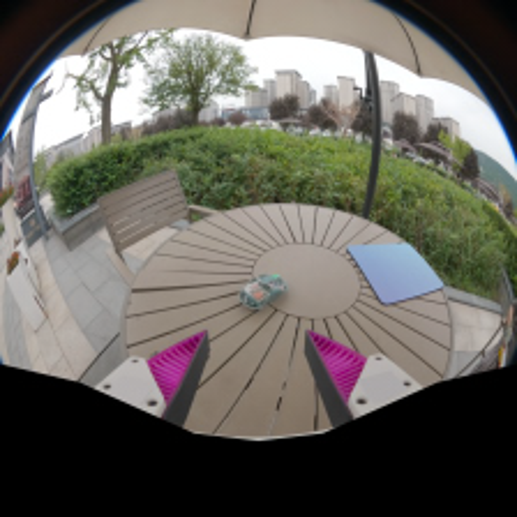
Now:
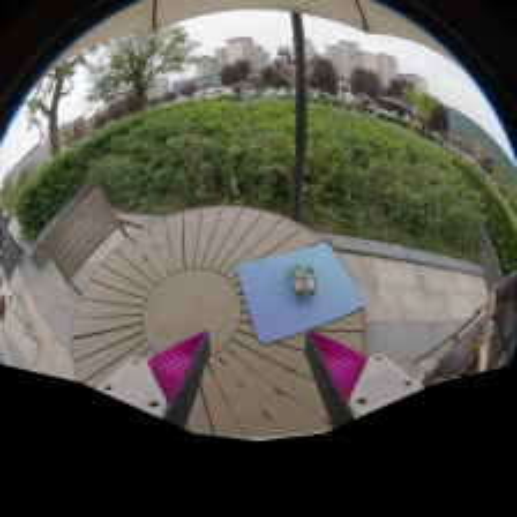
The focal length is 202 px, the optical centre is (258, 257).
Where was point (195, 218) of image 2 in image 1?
[292, 209]
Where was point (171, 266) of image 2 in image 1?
[281, 239]
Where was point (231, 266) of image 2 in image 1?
[340, 247]
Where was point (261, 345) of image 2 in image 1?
[384, 305]
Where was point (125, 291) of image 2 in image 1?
[225, 252]
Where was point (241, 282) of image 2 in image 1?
[354, 258]
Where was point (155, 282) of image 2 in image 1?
[264, 248]
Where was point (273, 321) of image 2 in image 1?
[389, 288]
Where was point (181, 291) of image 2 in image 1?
[296, 258]
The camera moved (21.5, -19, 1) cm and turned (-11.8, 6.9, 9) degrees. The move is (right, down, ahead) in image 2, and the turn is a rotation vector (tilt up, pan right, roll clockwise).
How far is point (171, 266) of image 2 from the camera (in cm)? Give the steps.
Match in image 1: (281, 239)
Lens distortion: too large to triangulate
Depth by eye ≈ 52.2 cm
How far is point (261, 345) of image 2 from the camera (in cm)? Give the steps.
Match in image 1: (384, 305)
Lens distortion: too large to triangulate
Depth by eye ≈ 37.9 cm
